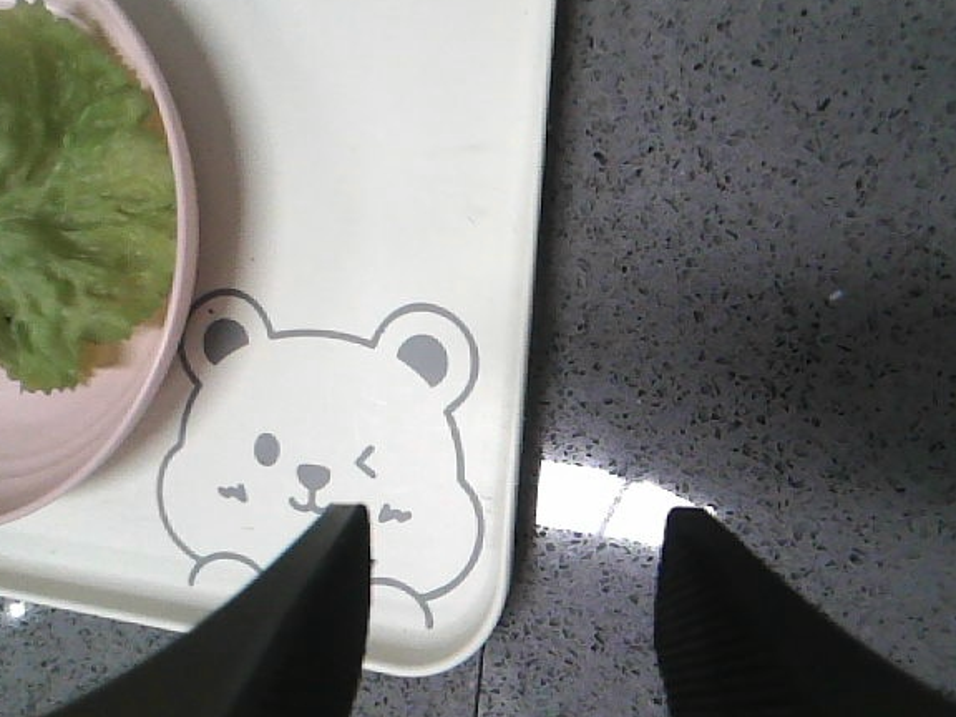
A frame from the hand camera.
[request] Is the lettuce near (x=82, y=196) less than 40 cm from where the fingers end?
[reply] Yep
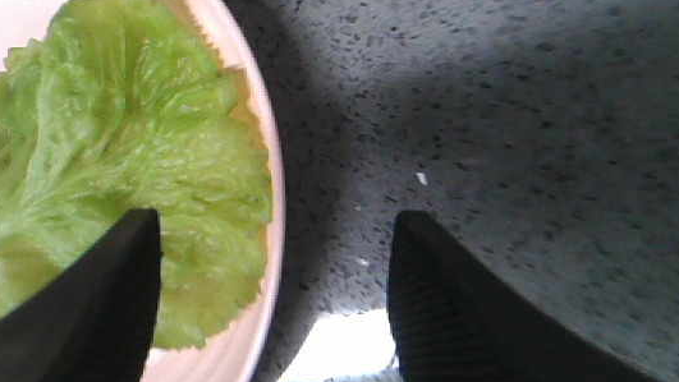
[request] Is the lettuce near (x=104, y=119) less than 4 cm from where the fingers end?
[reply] Nope
